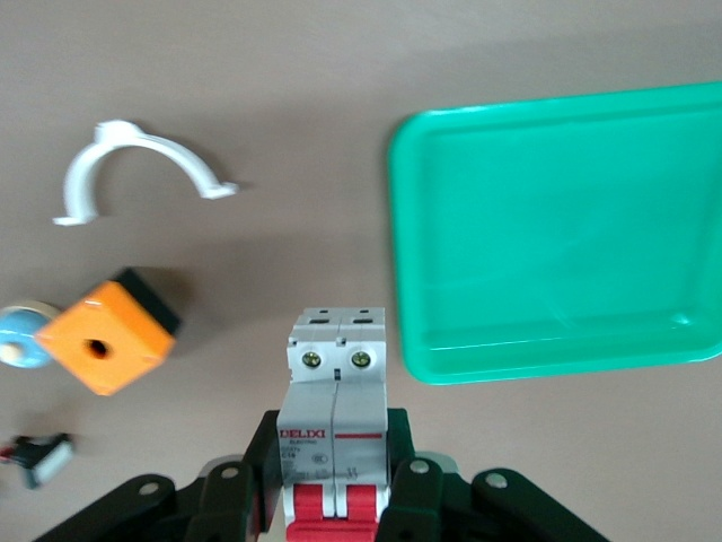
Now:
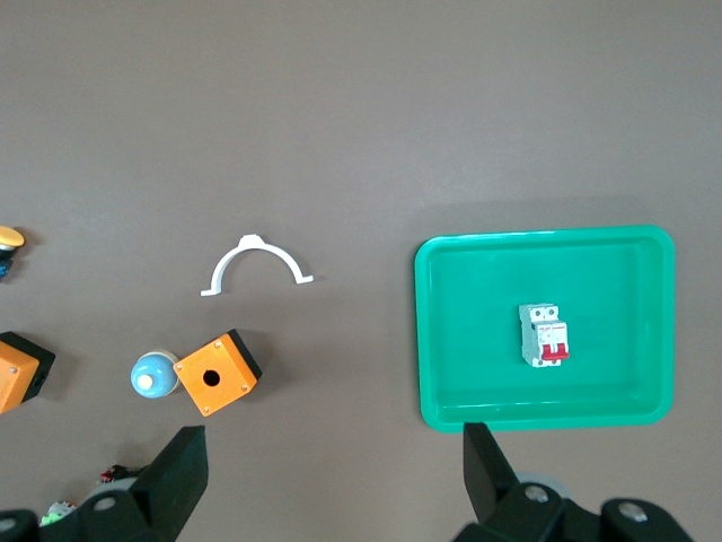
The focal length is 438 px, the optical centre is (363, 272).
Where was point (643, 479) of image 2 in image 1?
[676, 410]
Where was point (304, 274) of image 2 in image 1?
[217, 183]
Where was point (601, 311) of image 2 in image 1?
[668, 214]
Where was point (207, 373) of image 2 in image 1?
[89, 343]
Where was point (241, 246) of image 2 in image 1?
[104, 143]
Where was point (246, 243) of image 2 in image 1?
[110, 136]
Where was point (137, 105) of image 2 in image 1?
out of view
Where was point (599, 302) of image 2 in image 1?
[668, 201]
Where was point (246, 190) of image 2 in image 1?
[90, 36]
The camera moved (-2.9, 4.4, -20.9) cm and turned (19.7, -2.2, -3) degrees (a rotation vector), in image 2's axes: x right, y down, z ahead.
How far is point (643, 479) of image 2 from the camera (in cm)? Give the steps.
In image 1: (676, 410)
Lens distortion: small
Without the rotation = (676, 410) rotated by (-19.7, 2.2, 3) degrees = (758, 636)
Shift in y = 636 - 479 = 157 px
Pixels from centre = 636 - 272 = 364 px
Depth = (focal length * move down - pixels from centre * move ahead) / shift = (438 * 4.4 - 364 * (-20.9)) / 157 = (1927.2 - (-7607.6)) / 157 = 9534.8 / 157 = 60.7 cm
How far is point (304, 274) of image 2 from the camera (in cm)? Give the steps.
In image 1: (217, 183)
Lens distortion: small
Without the rotation = (217, 183) rotated by (-19.7, 2.2, 3) degrees = (238, 328)
Shift in x = 238 - 304 = -66 px
Pixels from centre = 238 - 363 = -125 px
Depth = (focal length * move right - pixels from centre * move ahead) / shift = (438 * (-2.9) - (-125) * (-20.9)) / (-66) = (-1270.2 - 2612.5) / (-66) = -3882.7 / (-66) = 58.8 cm
